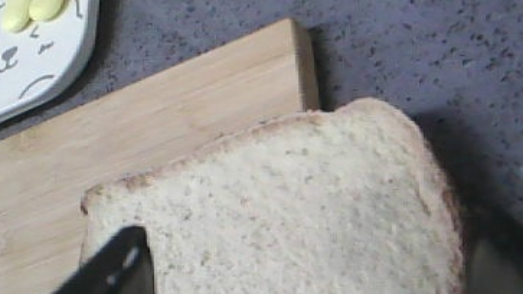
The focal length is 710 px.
Operator: How much do the fingers need to go left or right to get in line with the bread? I need it in millimeters.
Robot: left 3
Operator: The bread — how far ahead of the fingertips along the approach axis? I need it in millimeters.
Robot: 89
